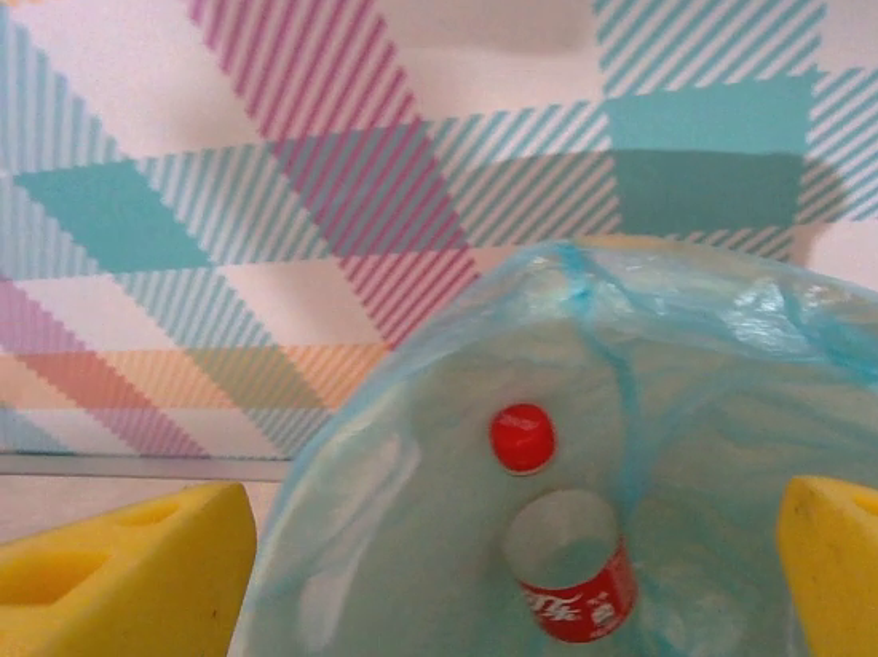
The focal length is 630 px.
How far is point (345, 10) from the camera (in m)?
0.265
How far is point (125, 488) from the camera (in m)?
0.620
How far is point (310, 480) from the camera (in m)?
0.228
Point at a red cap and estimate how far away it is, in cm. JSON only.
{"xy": [522, 437], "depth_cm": 29.0}
